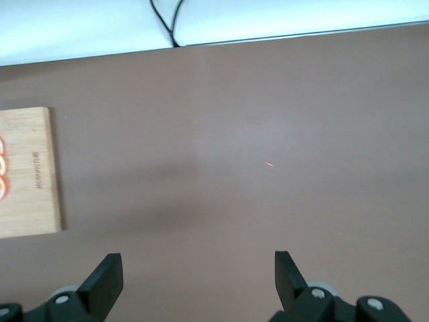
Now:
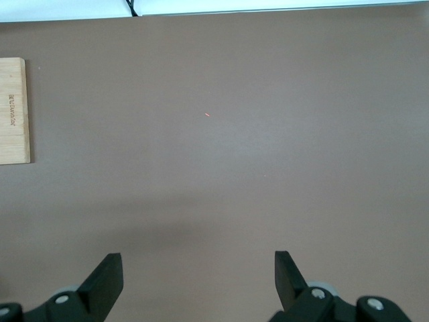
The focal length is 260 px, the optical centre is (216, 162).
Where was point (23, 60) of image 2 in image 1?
[46, 108]
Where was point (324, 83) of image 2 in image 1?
[410, 118]
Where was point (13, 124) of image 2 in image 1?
[39, 187]
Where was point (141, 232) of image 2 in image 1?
[196, 306]
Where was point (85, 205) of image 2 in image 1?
[129, 278]
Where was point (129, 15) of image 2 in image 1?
[169, 46]
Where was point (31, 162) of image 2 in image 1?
[63, 229]
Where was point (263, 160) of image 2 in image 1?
[340, 215]
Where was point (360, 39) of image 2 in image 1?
out of view
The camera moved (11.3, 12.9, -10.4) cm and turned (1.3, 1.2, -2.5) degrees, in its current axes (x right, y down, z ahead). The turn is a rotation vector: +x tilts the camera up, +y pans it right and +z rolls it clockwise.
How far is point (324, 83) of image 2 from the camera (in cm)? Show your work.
Match in image 1: (410, 118)
Lens distortion: small
Without the rotation = (410, 118) rotated by (-1.3, -1.2, 2.5) degrees = (403, 133)
Parallax in x = 403 - 324 = 79 px
Pixels from centre = 403 - 216 = 187 px
Depth = (focal length · move right - pixels from centre · move ahead) / parallax = (260 · 11.3 - 187 · (-10.4)) / 79 = (2938 - (-1944.8)) / 79 = 4882.8 / 79 = 61.8 cm
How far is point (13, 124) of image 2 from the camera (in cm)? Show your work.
Match in image 1: (39, 187)
Lens distortion: small
Without the rotation = (39, 187) rotated by (-1.3, -1.2, 2.5) degrees = (29, 185)
Parallax in y = 185 - 124 = 61 px
Pixels from centre = 185 - 162 = 23 px
Depth = (focal length · move down - pixels from centre · move ahead) / parallax = (260 · 12.9 - 23 · (-10.4)) / 61 = (3354 - (-239.2)) / 61 = 3593.2 / 61 = 58.9 cm
